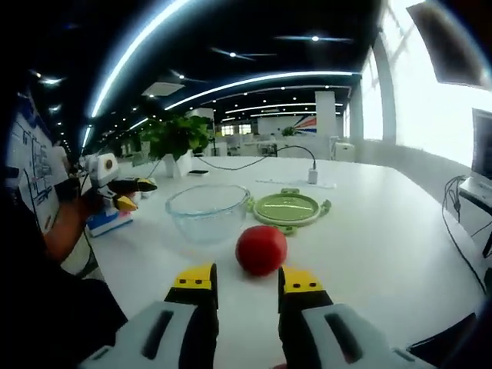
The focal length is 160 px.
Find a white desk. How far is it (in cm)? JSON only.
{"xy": [384, 246], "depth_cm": 20.1}
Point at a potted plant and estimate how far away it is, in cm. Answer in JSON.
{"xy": [178, 138], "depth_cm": 65.1}
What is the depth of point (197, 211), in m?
0.373
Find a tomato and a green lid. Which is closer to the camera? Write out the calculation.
Tomato: pixel (261, 250), depth ≈ 18.2 cm
Green lid: pixel (287, 207), depth ≈ 37.6 cm
Compare the depths: 18.2 < 37.6
Closer to the camera: tomato
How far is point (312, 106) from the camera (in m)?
5.216
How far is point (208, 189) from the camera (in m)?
0.384
